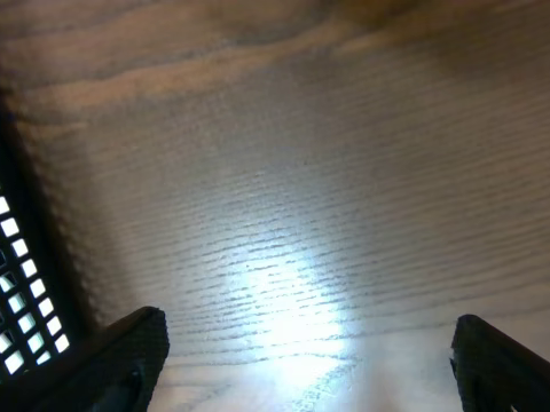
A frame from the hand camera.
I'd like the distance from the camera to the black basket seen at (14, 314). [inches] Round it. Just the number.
7
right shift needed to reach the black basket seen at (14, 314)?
No
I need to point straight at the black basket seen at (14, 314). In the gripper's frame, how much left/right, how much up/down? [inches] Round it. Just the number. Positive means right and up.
-6, -2
